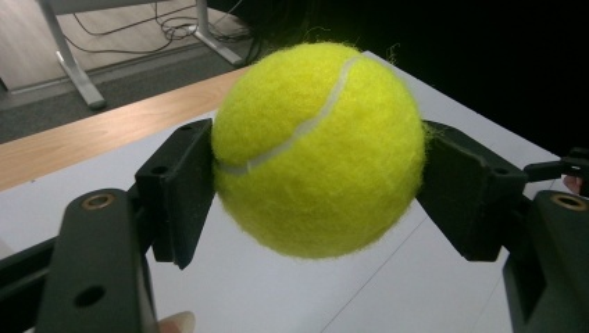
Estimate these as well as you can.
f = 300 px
In this photo, of the tennis ball at (x=318, y=147) and the surface at (x=68, y=74), the more distant one is the surface at (x=68, y=74).
In terms of distance to the camera, between the surface at (x=136, y=46) and the surface at (x=318, y=93) the larger belongs to the surface at (x=136, y=46).
The distance between the lens and the surface at (x=238, y=47) is 200.5 centimeters.
Out of the surface at (x=473, y=280) and the surface at (x=172, y=58), the one further from the camera is the surface at (x=172, y=58).
The real-world distance between the tennis ball at (x=318, y=147) and the surface at (x=68, y=74) is approximately 187.8 centimeters.
